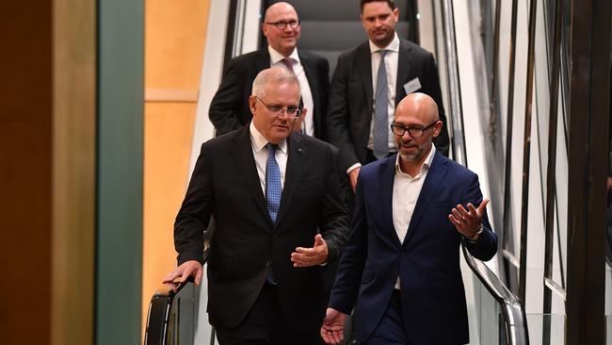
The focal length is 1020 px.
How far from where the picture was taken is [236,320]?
14.2ft

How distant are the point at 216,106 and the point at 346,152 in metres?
0.83

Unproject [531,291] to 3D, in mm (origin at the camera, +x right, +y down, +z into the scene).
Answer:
(1298, 686, 5875)

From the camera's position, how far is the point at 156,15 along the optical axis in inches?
379

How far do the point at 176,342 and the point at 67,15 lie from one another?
1367mm

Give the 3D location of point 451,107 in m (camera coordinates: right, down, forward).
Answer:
(0.97, -0.43, 6.82)

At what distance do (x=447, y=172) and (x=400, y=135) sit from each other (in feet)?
0.88

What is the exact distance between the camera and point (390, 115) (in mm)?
6195

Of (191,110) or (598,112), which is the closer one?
(598,112)

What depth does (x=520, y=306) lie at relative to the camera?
12.8 feet

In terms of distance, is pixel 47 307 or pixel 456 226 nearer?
pixel 47 307

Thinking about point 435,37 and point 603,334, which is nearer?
point 603,334

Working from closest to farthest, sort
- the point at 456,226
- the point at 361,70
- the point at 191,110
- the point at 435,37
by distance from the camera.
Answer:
the point at 456,226 → the point at 361,70 → the point at 435,37 → the point at 191,110

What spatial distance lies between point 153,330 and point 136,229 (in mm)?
1060

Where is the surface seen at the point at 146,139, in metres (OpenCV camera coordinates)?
(-1.44, -0.30, 9.23)

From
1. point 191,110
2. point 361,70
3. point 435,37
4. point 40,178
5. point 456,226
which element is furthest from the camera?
point 191,110

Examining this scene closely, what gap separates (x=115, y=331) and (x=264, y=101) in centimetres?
118

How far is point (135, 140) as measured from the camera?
4.88 metres

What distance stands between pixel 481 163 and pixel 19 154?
3800mm

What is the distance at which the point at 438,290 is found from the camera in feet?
13.9

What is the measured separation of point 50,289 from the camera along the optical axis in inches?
134

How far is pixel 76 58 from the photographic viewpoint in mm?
3777

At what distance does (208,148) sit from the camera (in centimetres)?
450
